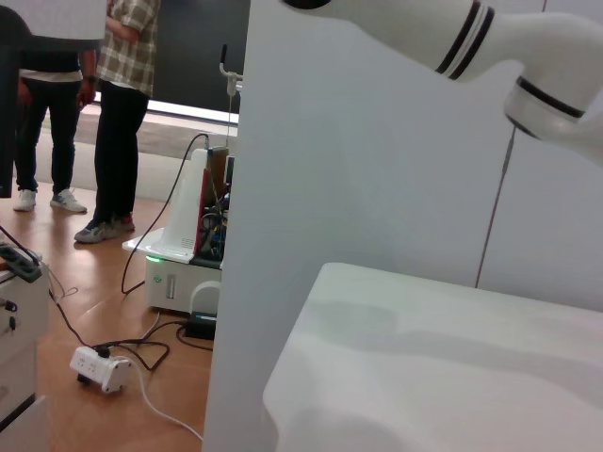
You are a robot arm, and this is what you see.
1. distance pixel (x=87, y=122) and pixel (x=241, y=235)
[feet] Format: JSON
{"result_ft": 11.2}
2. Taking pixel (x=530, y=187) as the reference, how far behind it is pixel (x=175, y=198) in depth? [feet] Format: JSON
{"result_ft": 4.6}
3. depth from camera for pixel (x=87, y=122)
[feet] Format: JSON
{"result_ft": 12.7}
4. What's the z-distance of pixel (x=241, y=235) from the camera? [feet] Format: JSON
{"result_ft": 2.8}
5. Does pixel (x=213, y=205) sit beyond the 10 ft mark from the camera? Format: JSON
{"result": false}
